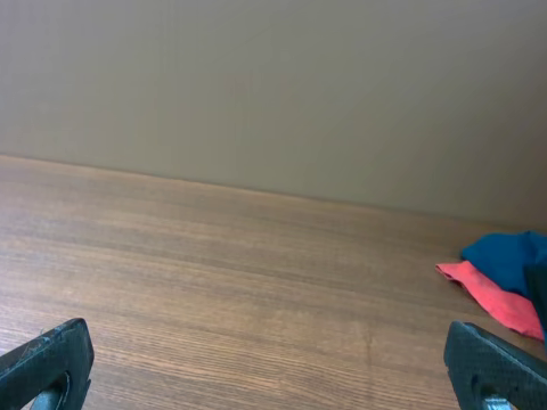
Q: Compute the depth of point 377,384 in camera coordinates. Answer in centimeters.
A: It's about 30.5 cm away.
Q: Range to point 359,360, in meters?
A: That's 0.325 m.
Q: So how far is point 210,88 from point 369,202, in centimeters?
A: They're about 31.2 cm apart.
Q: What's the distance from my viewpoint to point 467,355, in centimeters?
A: Around 8.6 cm.
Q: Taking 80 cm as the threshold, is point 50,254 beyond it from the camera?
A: Nope
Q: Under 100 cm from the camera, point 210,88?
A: Yep
